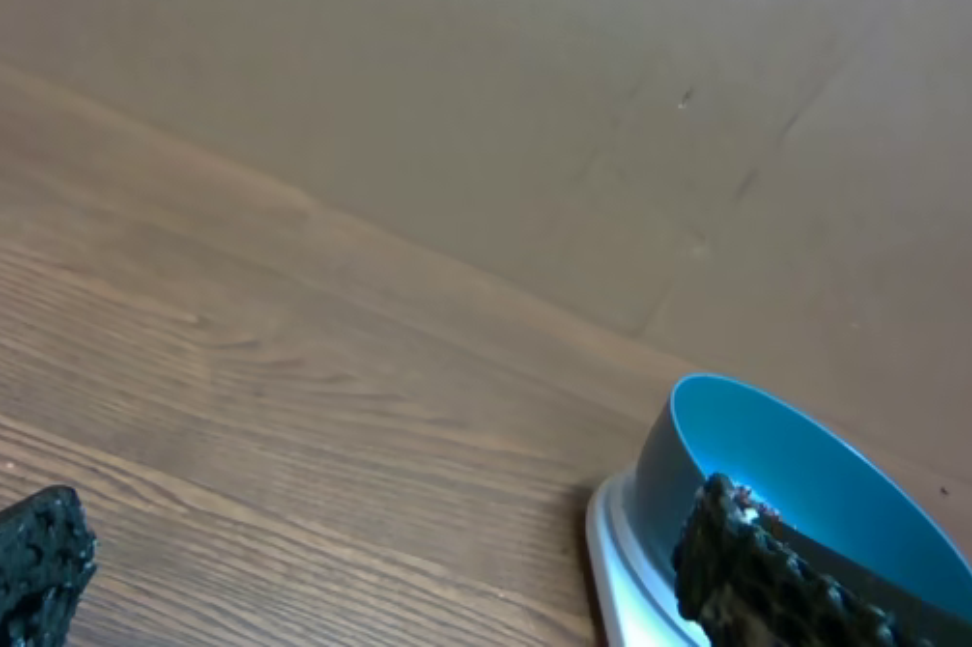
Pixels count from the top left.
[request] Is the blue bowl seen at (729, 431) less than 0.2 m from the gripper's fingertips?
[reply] no
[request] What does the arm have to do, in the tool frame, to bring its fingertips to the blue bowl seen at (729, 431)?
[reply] 0.209 m right, then 0.175 m down, then 0.247 m forward
